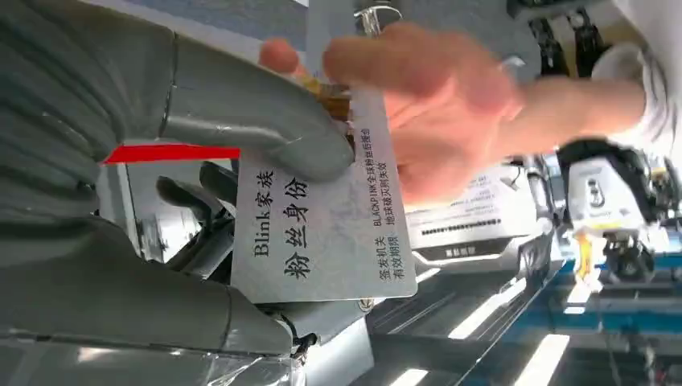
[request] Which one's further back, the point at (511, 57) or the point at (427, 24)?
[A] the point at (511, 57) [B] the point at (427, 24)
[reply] A
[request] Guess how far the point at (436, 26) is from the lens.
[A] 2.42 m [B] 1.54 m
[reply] A
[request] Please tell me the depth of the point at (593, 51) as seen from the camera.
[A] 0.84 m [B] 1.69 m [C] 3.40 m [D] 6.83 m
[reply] B
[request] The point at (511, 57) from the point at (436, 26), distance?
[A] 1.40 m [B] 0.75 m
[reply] A
